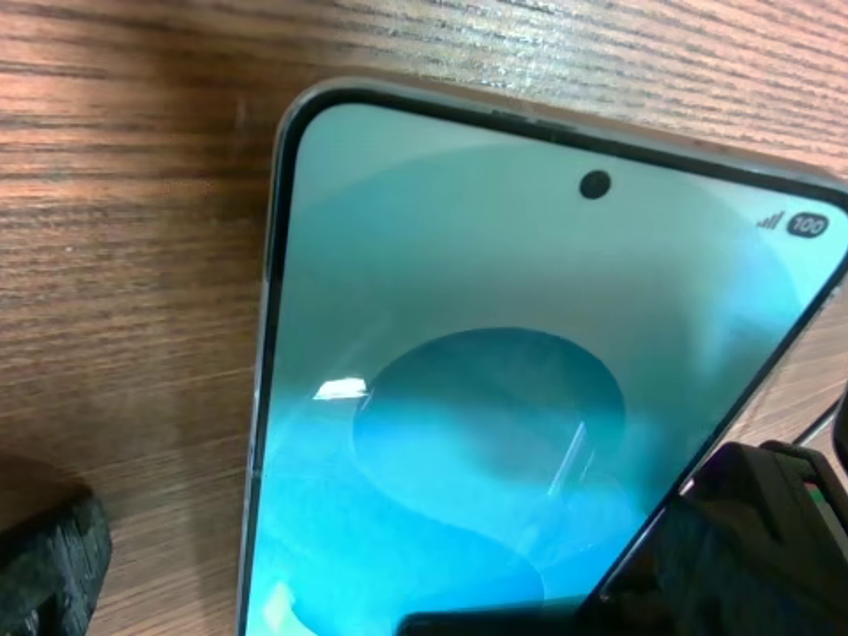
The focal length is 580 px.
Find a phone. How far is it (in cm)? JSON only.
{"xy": [553, 274], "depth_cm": 6.7}
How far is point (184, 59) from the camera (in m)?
0.070
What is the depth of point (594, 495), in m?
0.093
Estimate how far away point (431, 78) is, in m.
0.090
